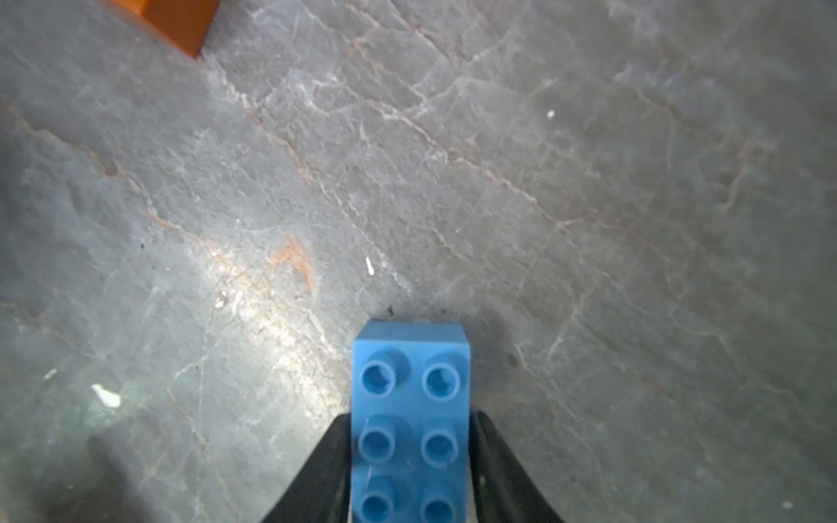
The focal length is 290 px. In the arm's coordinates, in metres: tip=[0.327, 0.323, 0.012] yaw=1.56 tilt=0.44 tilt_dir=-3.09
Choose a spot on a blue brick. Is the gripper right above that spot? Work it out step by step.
Blue brick: at (410, 408)
Going straight down, the gripper lands at: (412, 427)
Gap right in the picture ≈ 0.000 m
Gap up in the picture ≈ 0.014 m
Picture right, in the arm's axes = (cos(yaw), sin(yaw)) = (cos(1.56), sin(1.56)) = (0.011, 1.000)
Picture up, in the arm's axes = (-sin(yaw), cos(yaw)) = (-1.000, 0.011)
Move = gap right × picture right + gap up × picture up = 0.000 × (0.011, 1.000) + 0.014 × (-1.000, 0.011) = (-0.014, 0.000) m
Target = tip + move = (0.327, 0.323) + (-0.014, 0.000) = (0.313, 0.323) m
Length of the move = √((-0.014)² + 0.000²) = 0.014 m
Lined up (within 0.02 m)? 0.014 < 0.02, so yes
